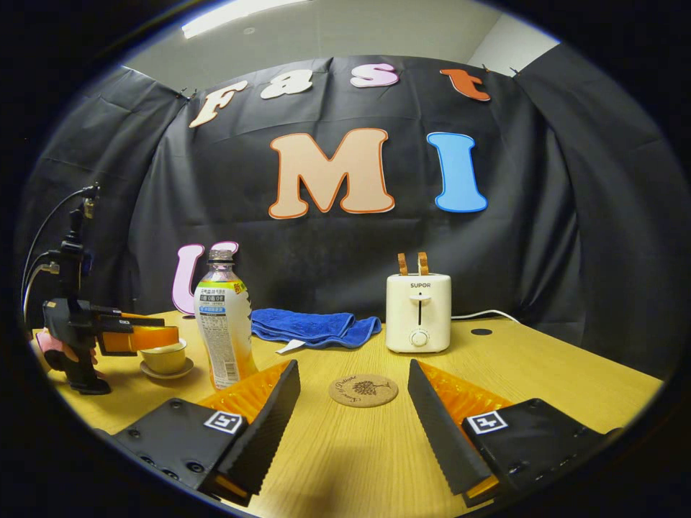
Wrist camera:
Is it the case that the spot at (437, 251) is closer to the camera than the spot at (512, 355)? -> No.
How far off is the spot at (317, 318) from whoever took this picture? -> 65 cm.
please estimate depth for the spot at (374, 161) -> 74 cm.
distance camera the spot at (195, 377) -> 30 cm.
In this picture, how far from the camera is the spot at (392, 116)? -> 73 cm.
